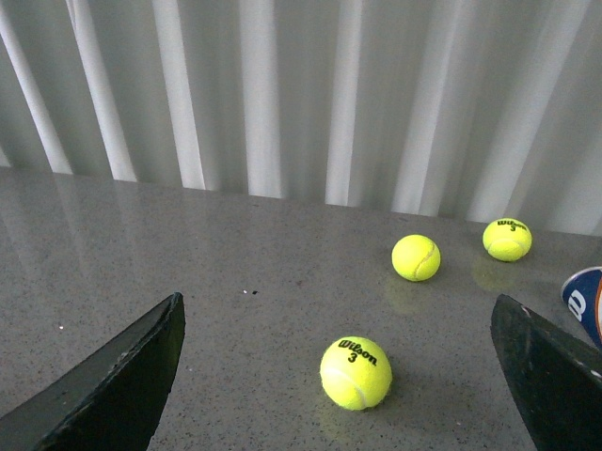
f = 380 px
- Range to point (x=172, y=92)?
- 68.1cm
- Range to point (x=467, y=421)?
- 35.7cm
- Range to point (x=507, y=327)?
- 9.3cm
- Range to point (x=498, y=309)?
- 9.8cm
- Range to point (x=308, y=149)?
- 69.3cm
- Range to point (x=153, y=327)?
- 8.2cm
